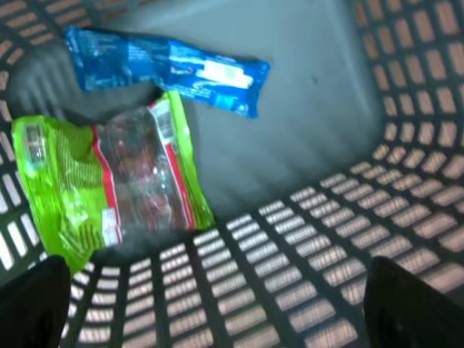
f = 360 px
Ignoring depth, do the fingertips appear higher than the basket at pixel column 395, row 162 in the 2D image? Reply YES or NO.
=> NO.
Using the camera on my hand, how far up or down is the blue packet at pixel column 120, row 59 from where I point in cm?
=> Up by 0.1 centimetres.
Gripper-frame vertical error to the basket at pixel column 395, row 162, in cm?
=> Down by 9.6 centimetres.
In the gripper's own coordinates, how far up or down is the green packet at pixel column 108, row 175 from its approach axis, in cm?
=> Down by 9.1 centimetres.
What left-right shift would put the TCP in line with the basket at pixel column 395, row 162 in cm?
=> Right by 18.0 centimetres.
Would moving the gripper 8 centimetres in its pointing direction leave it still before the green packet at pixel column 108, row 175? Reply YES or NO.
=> YES.
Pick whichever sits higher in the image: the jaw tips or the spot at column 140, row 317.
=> The jaw tips.
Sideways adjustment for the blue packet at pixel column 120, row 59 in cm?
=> Left by 8.4 centimetres.
